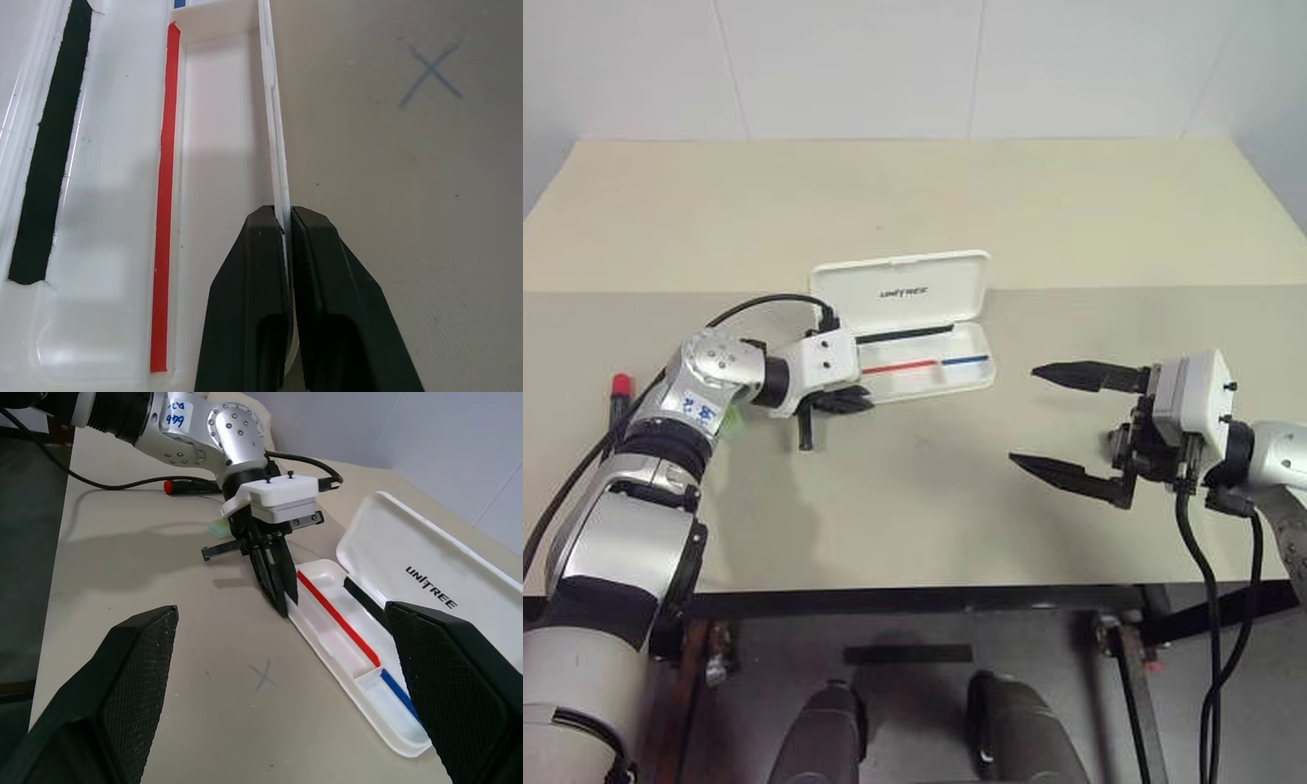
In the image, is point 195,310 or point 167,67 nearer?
point 195,310

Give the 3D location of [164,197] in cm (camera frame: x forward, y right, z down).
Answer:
(11.5, -3.4, 0.0)

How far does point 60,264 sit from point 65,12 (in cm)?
9.7

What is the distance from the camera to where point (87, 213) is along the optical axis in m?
0.114

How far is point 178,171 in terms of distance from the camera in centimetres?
11.9

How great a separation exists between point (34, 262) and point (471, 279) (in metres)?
0.134

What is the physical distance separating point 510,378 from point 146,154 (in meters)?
0.130

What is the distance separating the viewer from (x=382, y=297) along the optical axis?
0.064 metres

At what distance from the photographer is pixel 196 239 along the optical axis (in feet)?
0.356

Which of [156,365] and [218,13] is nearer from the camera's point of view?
[156,365]

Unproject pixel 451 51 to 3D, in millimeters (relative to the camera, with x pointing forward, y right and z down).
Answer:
(119, 71, -55)

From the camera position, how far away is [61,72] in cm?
12.2

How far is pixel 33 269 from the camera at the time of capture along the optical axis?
0.337 ft

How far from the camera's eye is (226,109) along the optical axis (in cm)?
12.9

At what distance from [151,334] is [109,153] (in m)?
0.069

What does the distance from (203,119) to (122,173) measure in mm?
37

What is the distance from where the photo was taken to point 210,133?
4.94 inches

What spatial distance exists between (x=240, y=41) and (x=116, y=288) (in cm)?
10.9

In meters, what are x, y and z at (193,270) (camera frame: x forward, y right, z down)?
(0.104, -0.022, 0.024)

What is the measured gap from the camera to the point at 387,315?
6.1 cm
